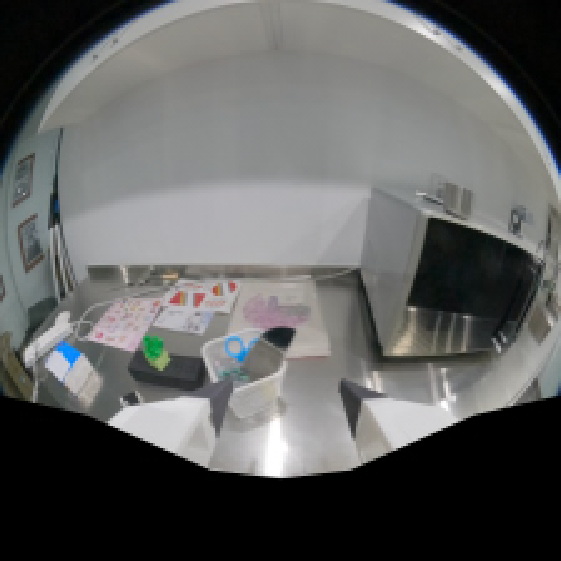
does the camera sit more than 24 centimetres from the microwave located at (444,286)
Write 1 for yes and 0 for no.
1

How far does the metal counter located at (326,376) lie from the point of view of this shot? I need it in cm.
The depth is 37.0 centimetres.

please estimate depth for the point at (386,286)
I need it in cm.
About 38.9 centimetres.

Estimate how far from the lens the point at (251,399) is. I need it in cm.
Close to 26.6 centimetres.

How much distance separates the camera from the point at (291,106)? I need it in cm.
Approximately 44.7 centimetres.

